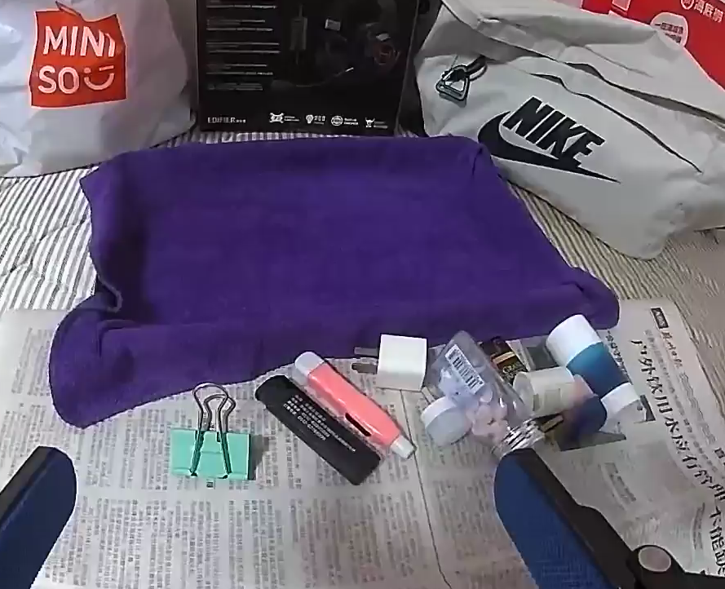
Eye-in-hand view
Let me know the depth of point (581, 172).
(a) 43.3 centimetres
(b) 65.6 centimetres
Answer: (a)
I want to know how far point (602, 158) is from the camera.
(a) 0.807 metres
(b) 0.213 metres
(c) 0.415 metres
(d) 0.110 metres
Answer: (c)
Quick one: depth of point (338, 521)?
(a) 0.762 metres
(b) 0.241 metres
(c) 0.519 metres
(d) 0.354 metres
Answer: (b)
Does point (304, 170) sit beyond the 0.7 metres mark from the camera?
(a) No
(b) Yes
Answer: (a)
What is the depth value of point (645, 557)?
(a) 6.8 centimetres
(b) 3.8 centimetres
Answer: (a)
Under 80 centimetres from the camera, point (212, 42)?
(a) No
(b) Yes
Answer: (b)
